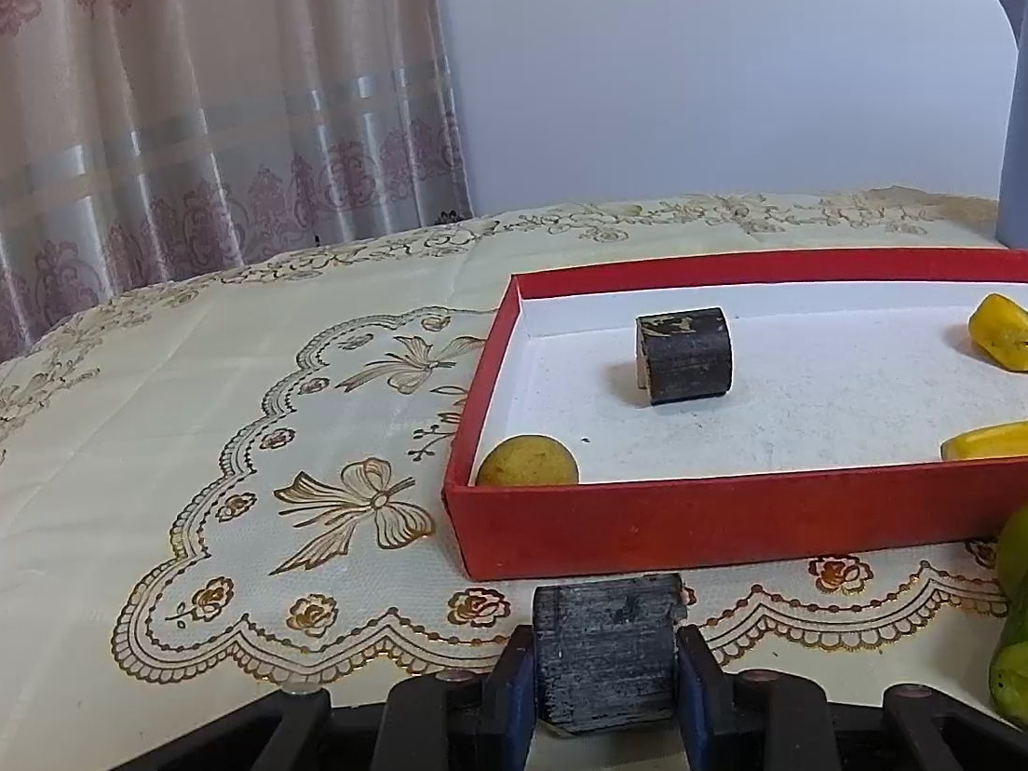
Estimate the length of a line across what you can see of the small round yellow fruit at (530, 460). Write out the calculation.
Real span ≈ 2.8 cm
Edge pixels: (483, 460), (574, 460)
Span in the image = 574 − 483 = 91 px
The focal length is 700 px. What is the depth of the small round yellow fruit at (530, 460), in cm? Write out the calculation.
Distance = focal length × real span ÷ span in the image = 700 × 2.8 ÷ 91 = 21.5 cm
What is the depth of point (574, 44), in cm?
107.8
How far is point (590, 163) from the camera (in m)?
1.201
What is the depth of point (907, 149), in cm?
102.8
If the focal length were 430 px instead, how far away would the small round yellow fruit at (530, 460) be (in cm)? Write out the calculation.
Distance = focal length × real span ÷ span in the image = 430 × 2.8 ÷ 91 = 13.2 cm
